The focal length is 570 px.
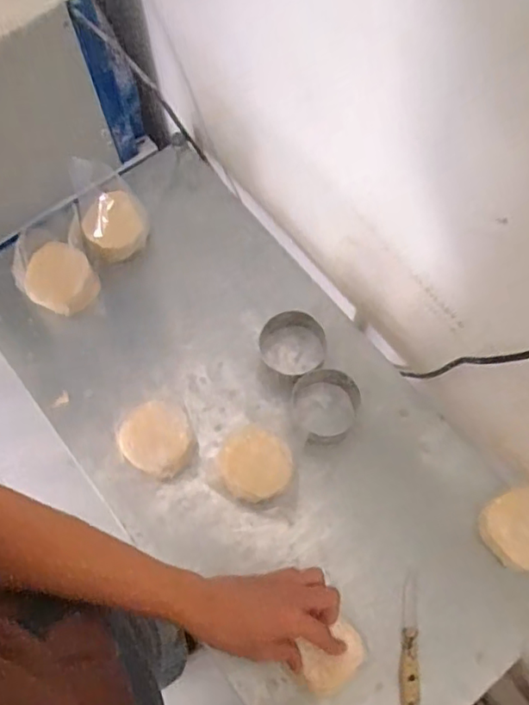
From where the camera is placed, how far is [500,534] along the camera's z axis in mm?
616

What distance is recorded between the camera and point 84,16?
703 millimetres

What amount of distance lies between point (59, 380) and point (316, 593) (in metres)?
0.44

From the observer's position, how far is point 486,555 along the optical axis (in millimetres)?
638

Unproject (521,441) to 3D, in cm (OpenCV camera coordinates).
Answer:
(27.9, 9.7, 62.7)

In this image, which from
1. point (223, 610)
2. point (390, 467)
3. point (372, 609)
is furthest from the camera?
point (390, 467)

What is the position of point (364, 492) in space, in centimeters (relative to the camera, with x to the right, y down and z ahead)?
(11.9, 16.9, 68.4)

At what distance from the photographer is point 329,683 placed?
54.8cm

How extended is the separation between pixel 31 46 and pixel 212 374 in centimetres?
45.0

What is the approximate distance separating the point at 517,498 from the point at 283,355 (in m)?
0.32

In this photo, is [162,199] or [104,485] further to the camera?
[162,199]

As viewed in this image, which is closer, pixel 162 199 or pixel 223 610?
pixel 223 610

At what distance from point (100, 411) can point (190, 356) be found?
0.14m

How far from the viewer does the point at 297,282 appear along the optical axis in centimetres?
78.6

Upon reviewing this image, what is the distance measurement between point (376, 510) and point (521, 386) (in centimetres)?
22.5

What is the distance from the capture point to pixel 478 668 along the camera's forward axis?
1.927 ft

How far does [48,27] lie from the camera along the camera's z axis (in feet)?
2.22

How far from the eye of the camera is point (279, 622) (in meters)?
0.51

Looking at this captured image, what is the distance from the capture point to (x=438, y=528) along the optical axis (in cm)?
66.0

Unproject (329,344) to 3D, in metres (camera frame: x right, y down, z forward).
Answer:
(0.085, -0.010, 0.762)

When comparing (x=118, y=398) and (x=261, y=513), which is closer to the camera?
(x=261, y=513)

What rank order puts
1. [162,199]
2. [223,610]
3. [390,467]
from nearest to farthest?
[223,610], [390,467], [162,199]

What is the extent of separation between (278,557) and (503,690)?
2.896 ft
